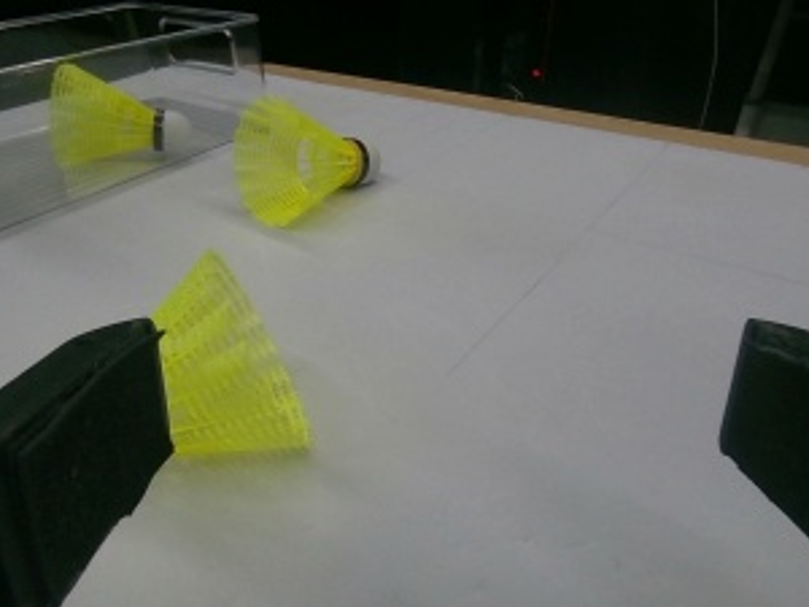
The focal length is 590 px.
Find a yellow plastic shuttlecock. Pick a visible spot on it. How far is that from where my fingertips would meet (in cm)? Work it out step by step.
Where the fingertips would meet: at (441, 357), depth ~ 11.2 cm
Yellow plastic shuttlecock: at (297, 163), depth ~ 30.1 cm
Forward = object depth - fingertip depth = 30.1 - 11.2 = 18.9 cm
Right of the fingertips ~ -5.9 cm
Down from the fingertips ~ -8.9 cm
Straight-line distance = sqrt(forward**2 + right**2 + down**2) = sqrt(18.9**2 + (-5.9)**2 + (-8.9)**2) = 21.7 cm
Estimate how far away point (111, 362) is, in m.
0.07
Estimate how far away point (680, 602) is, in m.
0.14
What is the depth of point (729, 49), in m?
1.10
